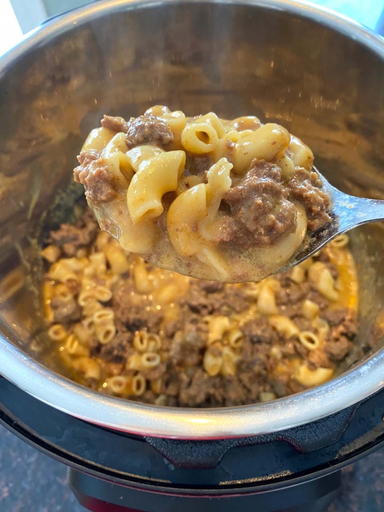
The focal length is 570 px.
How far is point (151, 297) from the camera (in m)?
0.219
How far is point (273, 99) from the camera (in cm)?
21.9
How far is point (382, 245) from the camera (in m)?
0.201
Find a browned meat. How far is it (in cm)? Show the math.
Pixel: (259, 208)
Opposite edges: (245, 247), (271, 164)
Apparent size = √((271 − 245)² + (247 − 164)²) = 87 px
True size ≈ 2.4 cm
Distance from the camera = focal length × true size ÷ apparent size = 570 × 2.4 ÷ 87 = 15.7 cm
